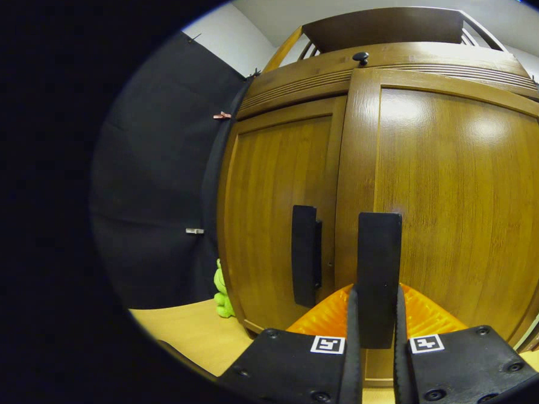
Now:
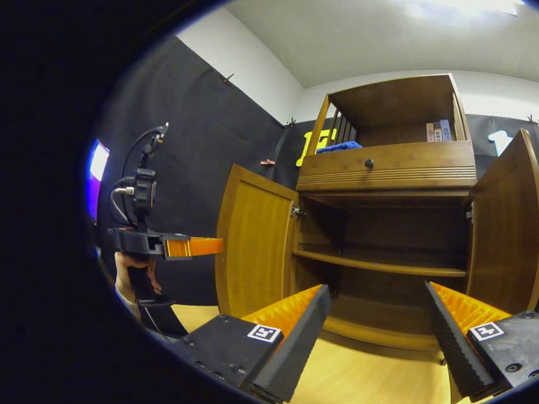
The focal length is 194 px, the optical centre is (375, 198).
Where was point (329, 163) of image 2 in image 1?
[290, 73]
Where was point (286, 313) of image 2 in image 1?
on the gripper
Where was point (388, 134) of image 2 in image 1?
hidden
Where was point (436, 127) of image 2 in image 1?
hidden
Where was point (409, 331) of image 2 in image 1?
hidden
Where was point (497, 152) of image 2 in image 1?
hidden
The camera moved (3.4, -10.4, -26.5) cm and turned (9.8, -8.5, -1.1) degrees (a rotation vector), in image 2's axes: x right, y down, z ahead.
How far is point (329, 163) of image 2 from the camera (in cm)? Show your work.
Match in image 1: (290, 73)
Lens distortion: too large to triangulate
Depth ≈ 61.7 cm
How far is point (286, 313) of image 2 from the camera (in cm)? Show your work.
Match in image 1: it moves with the camera, so can't triangulate
Depth ≈ 9.0 cm
